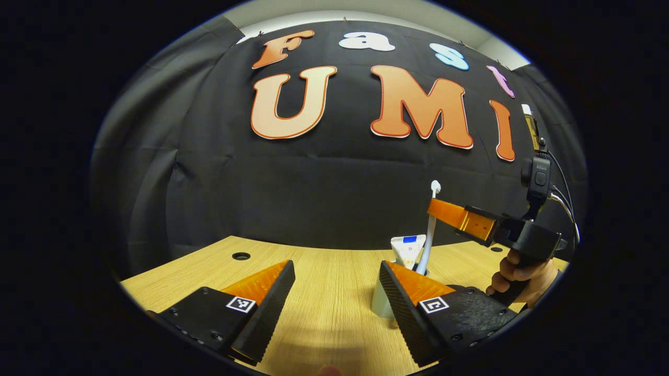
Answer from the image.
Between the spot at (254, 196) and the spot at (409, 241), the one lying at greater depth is the spot at (254, 196).
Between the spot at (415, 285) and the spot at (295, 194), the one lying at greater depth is the spot at (295, 194).
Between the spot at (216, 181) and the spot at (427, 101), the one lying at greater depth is the spot at (216, 181).
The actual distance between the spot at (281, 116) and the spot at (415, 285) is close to 0.628 m.
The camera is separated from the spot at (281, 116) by 0.525 m.
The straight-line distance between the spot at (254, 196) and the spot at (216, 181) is 0.204 m.
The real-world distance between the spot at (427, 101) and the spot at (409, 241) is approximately 0.568 m.
